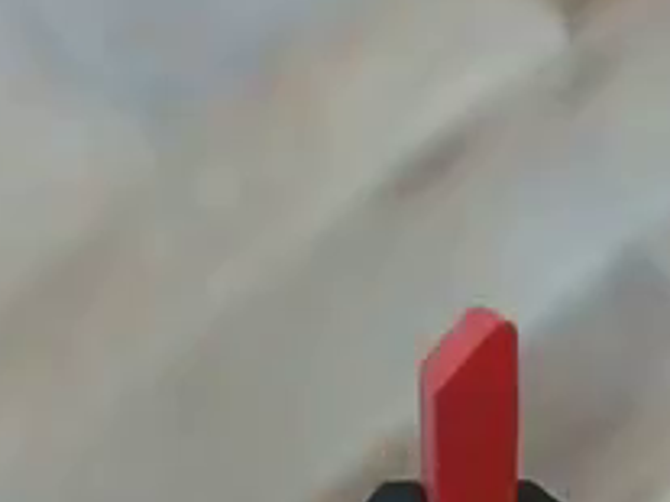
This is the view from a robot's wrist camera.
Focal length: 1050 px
<question>The point at (37, 21) — depth? I need it in centimetres.</question>
<answer>About 22.7 cm.</answer>
<question>In this image, is the point at (529, 192) over 32 cm away from the camera?</question>
<answer>No.</answer>
<question>Estimate depth: the point at (218, 280). I need it in centimetres.</question>
<answer>About 21.7 cm.</answer>
<question>Please report the distance between the lens and the point at (402, 153). I need it in centimetres.</question>
<answer>About 22.3 cm.</answer>
<question>How far away from the viewer does the point at (380, 293) sit? I need it in centimetres.</question>
<answer>About 21.7 cm.</answer>
